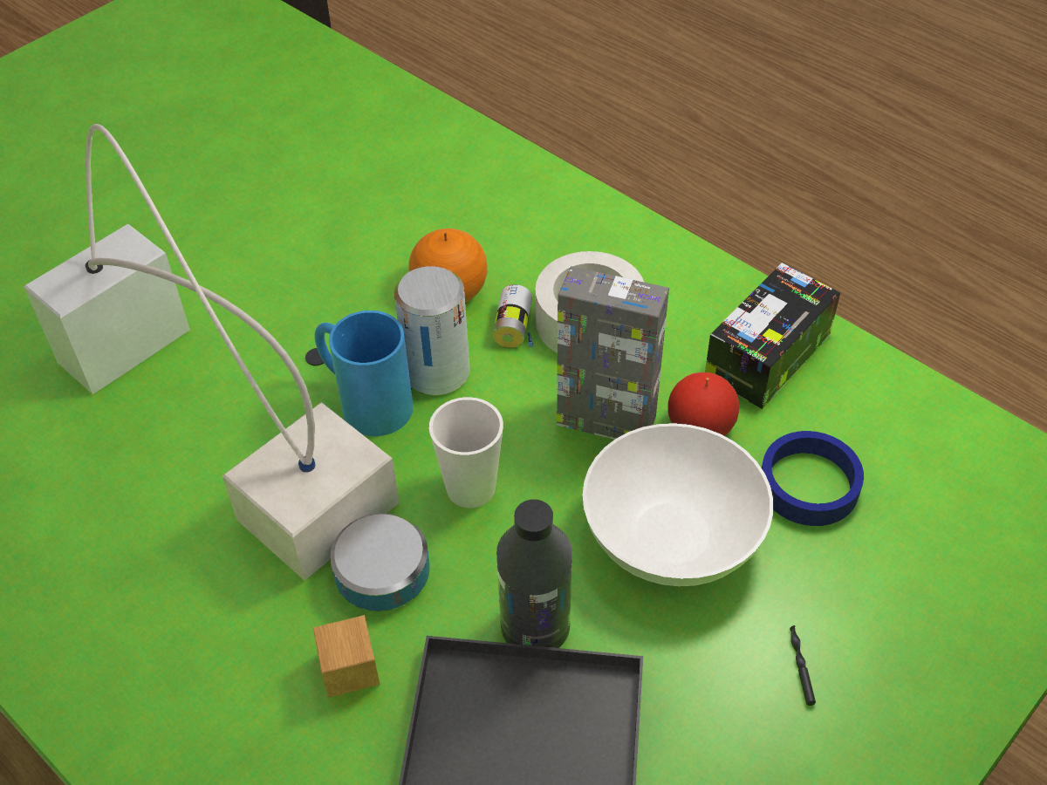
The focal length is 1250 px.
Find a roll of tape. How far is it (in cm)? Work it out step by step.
Position in the image: (823, 449)
Endpoints: (767, 478), (863, 478)
Apparent size = 863 - 767 = 96 px
Real size ≈ 8.8 cm
Depth = focal length * real size / apparent size = 1250 * 8.8 / 96 = 114.6 cm
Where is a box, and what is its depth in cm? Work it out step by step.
Position in the image: (609, 352)
Endpoints: (557, 349), (661, 359)
Apparent size = sqrt((661 - 557)^2 + (359 - 349)^2) = 104 px
Real size ≈ 9.5 cm
Depth = focal length * real size / apparent size = 1250 * 9.5 / 104 = 114.2 cm
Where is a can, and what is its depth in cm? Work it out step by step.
Position in the image: (434, 329)
Endpoints: (404, 334), (466, 327)
Apparent size = sqrt((466 - 404)^2 + (334 - 327)^2) = 62 px
Real size ≈ 5.9 cm
Depth = focal length * real size / apparent size = 1250 * 5.9 / 62 = 119.0 cm
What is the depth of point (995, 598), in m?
1.092
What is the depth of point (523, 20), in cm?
284.8
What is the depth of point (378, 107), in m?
1.559
